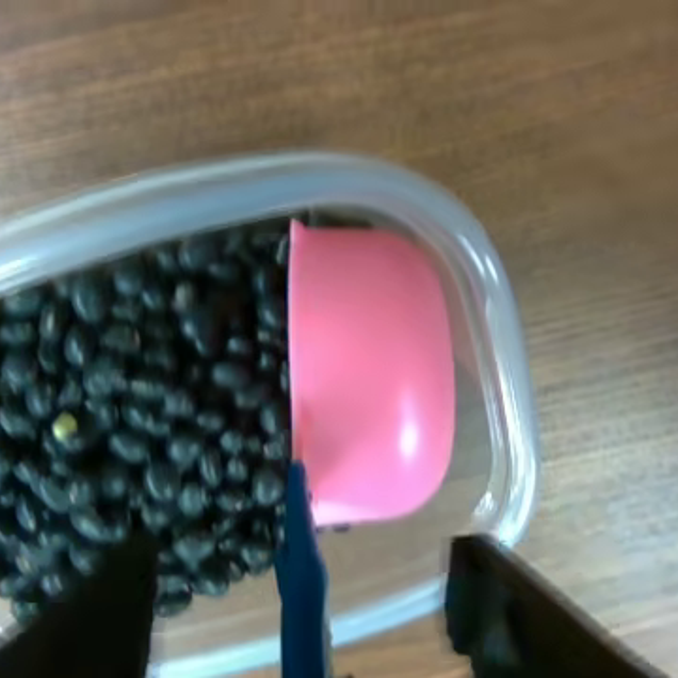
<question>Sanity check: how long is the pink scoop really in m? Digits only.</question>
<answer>0.068</answer>
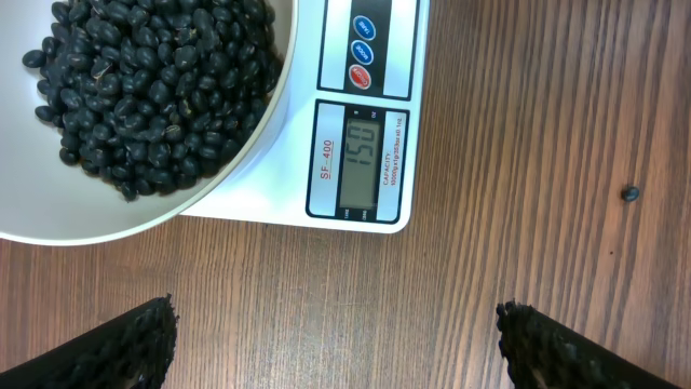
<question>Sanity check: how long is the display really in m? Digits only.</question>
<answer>0.050</answer>
